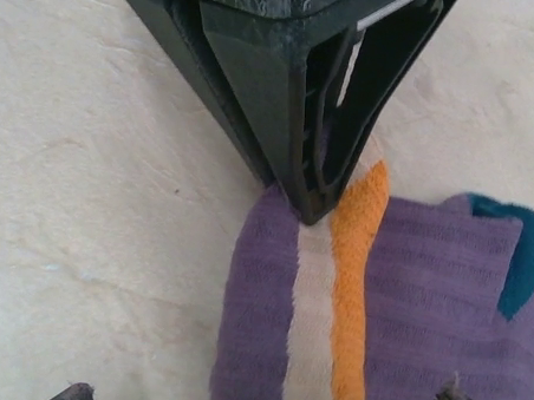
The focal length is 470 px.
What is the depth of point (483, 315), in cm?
16.4
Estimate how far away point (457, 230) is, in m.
0.166
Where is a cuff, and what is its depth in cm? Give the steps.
Location: (332, 305)
Opposite edges: (231, 272), (363, 287)
Apparent size = √((363 - 231)² + (287 - 272)²) = 133 px
Actual size ≈ 3.9 cm
Depth = focal length × actual size / apparent size = 470 × 3.9 / 133 = 13.8 cm
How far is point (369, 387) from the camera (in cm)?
14.8
